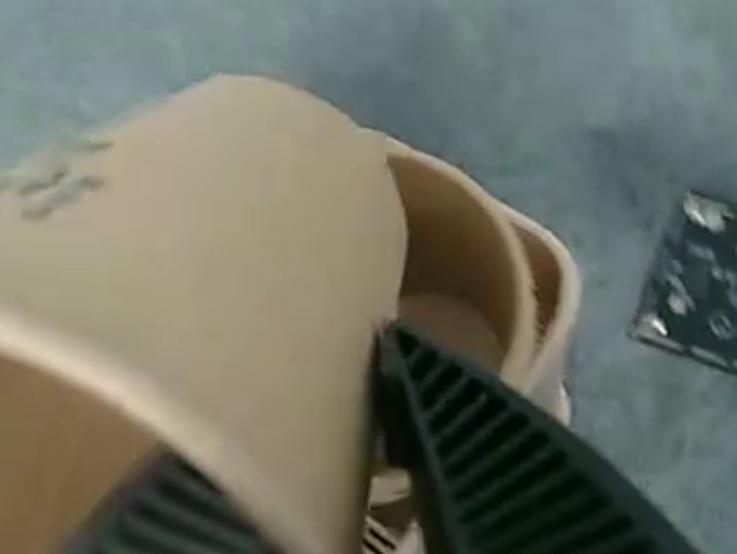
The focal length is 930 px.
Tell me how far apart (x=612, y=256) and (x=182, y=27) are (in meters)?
0.184

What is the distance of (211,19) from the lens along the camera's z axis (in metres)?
0.359

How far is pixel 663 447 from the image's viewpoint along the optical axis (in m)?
0.315

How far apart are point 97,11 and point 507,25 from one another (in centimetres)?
15.8

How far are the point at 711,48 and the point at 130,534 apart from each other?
0.978ft

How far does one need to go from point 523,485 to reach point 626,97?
0.260 metres

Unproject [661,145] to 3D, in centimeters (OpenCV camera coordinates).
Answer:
(10.5, -4.7, 32.7)

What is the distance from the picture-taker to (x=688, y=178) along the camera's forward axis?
0.325 m

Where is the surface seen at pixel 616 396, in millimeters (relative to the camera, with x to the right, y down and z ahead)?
(85, 41, 319)

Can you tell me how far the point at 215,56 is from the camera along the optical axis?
1.171 feet

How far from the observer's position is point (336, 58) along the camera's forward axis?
0.349 meters

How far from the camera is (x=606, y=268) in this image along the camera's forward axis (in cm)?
32.5

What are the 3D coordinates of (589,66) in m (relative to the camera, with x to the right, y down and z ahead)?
(0.081, -0.077, 0.335)

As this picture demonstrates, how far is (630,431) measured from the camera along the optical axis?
0.317 metres

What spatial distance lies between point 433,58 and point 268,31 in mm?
64

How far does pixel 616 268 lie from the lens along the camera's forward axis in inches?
12.79

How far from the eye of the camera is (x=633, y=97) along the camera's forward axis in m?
0.331

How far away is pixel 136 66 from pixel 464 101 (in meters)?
0.126
